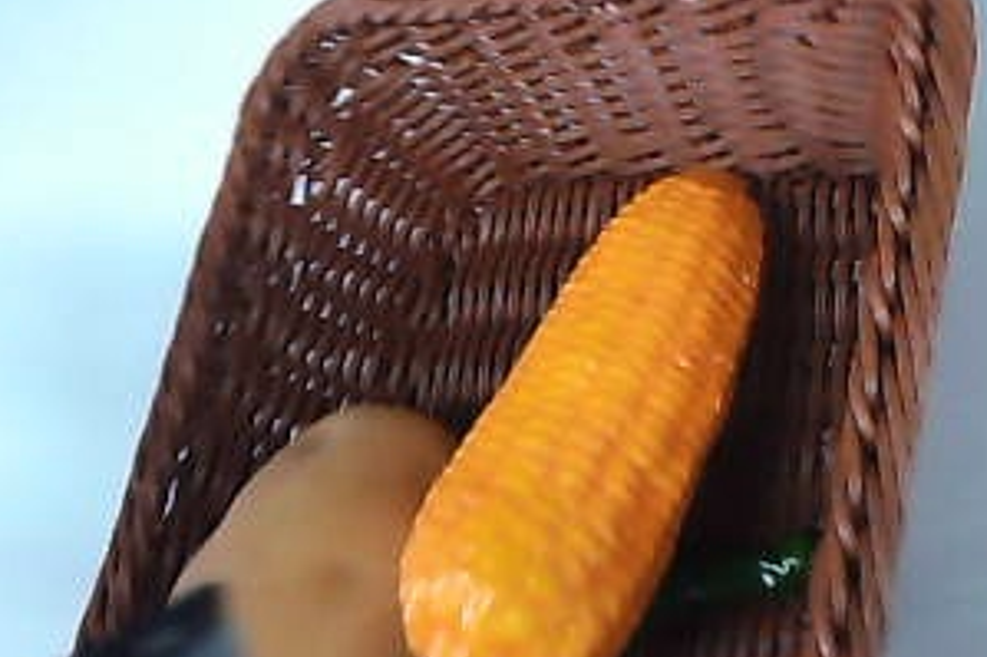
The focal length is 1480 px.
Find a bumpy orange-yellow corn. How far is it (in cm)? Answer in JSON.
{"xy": [539, 553], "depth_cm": 28.0}
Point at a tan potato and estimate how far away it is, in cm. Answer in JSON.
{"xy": [305, 553], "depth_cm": 31.9}
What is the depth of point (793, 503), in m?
0.332
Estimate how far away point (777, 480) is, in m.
0.337
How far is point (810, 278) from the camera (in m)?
0.353
